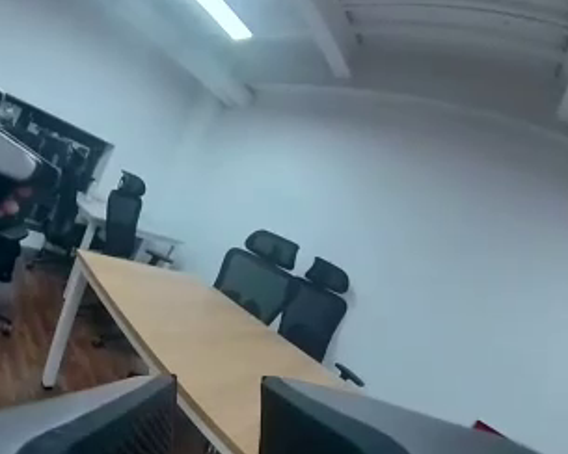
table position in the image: (185, 320)
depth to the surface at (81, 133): 6.0 ft.
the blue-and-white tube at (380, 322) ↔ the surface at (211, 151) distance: Not in the image.
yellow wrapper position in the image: Not visible.
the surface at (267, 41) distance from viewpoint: 7.4 ft.
